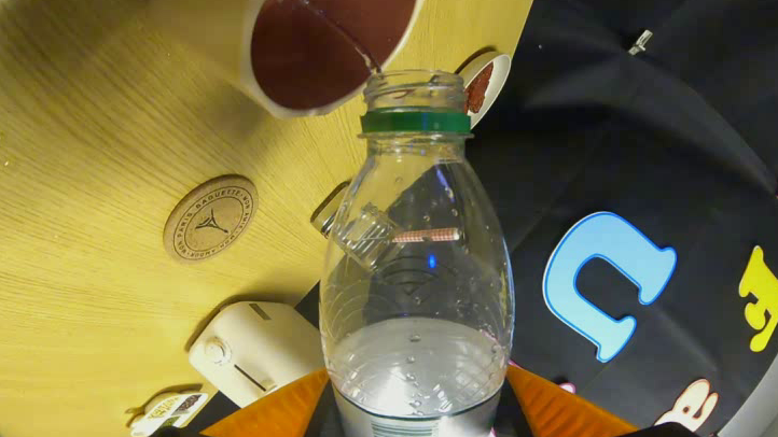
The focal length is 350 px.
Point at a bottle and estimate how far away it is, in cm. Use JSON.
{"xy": [415, 279], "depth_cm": 9.2}
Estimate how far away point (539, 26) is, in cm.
75.3
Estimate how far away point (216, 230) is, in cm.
26.3
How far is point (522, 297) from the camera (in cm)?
66.9
